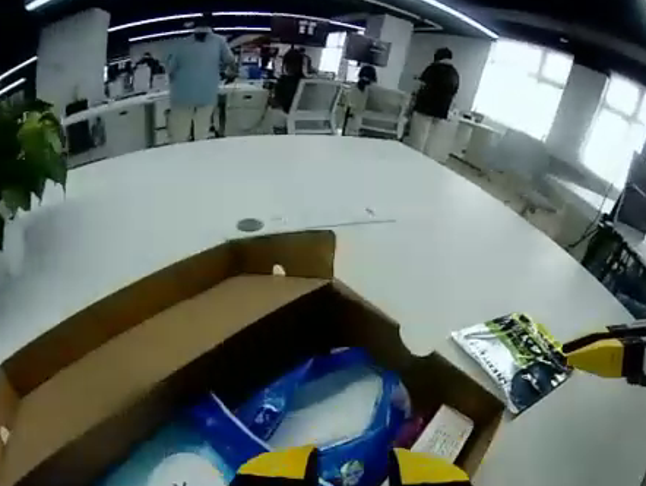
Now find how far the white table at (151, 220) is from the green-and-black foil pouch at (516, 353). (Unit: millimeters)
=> 560 millimeters
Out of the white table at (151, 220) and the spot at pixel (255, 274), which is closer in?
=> The spot at pixel (255, 274)
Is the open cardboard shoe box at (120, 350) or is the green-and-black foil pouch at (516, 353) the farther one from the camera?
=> The green-and-black foil pouch
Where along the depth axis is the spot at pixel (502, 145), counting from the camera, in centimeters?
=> 348.7 centimeters
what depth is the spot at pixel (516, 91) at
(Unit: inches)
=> 138.1 inches
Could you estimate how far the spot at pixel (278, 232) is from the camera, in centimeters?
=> 44.9 centimeters
